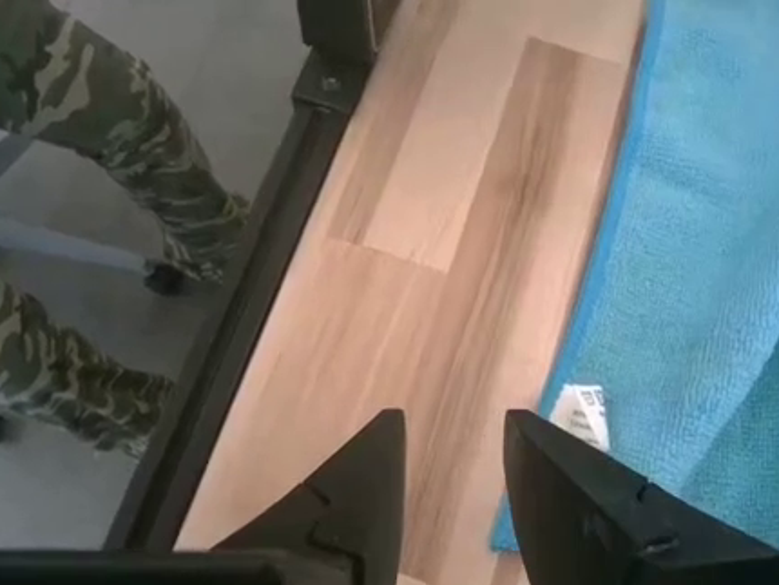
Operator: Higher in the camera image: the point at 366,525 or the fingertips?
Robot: The fingertips
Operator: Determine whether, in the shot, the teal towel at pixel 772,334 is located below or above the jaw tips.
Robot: Above
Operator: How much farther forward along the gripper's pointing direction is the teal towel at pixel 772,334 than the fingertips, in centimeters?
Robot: 8.7 cm
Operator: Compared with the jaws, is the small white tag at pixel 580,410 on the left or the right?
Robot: Right
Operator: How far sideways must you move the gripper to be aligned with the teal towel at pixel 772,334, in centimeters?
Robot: Right 11.3 cm
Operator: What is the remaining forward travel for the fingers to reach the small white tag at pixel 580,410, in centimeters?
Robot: 7.9 cm
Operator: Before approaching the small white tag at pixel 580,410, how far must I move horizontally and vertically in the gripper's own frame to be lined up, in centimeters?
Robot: Right 4.9 cm, then down 3.8 cm
